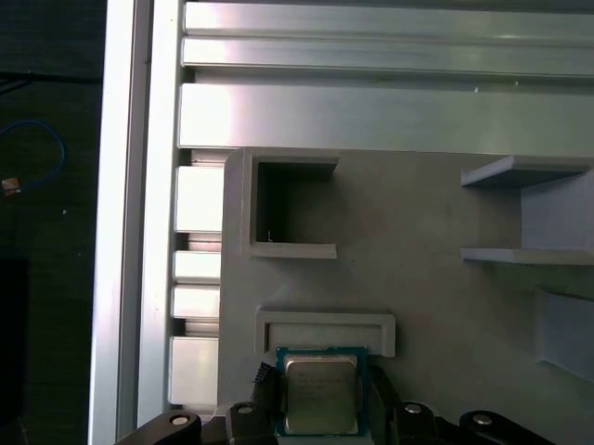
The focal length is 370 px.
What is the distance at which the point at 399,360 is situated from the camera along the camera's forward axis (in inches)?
6.42

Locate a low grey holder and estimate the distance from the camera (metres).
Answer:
[325, 326], 0.155 metres

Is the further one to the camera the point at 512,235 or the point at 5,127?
the point at 5,127

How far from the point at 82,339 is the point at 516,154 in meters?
1.140

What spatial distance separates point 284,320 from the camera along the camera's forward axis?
0.502ft

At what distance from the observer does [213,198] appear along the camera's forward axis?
0.172 m

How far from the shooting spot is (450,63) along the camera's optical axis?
17.5 centimetres

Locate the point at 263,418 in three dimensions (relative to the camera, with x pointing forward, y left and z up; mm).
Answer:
(98, 9, -52)

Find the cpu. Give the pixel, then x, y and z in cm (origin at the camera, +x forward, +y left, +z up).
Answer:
(320, 394), at (13.9, -0.9, -6.4)

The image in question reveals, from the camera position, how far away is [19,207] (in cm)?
102.0

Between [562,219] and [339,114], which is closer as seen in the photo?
[562,219]

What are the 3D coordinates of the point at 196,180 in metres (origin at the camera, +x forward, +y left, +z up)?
(0.173, 0.048, 0.022)

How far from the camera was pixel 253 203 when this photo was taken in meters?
0.127

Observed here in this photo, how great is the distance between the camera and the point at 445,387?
0.163 m

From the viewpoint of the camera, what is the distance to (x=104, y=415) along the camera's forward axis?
0.169 m

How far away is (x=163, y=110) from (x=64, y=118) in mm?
1085

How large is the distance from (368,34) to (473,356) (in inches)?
6.21

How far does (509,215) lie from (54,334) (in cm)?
117.7

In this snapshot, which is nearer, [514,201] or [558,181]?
[558,181]
